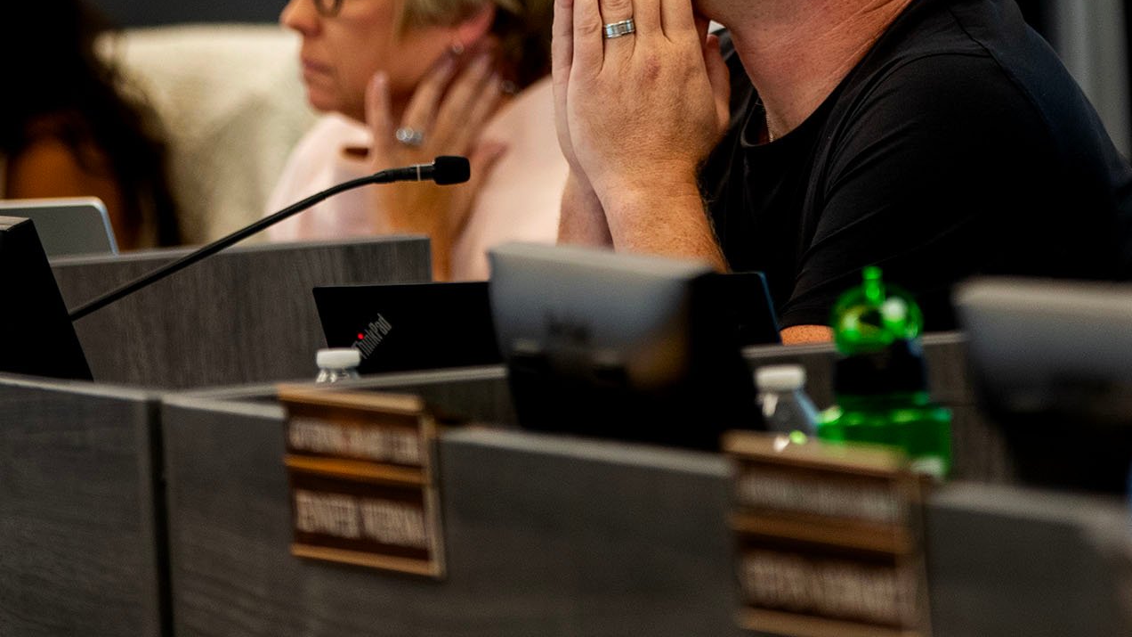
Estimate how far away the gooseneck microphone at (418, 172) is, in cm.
561.3
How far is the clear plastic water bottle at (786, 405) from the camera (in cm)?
522.4
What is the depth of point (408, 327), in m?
5.43
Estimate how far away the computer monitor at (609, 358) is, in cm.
514.7
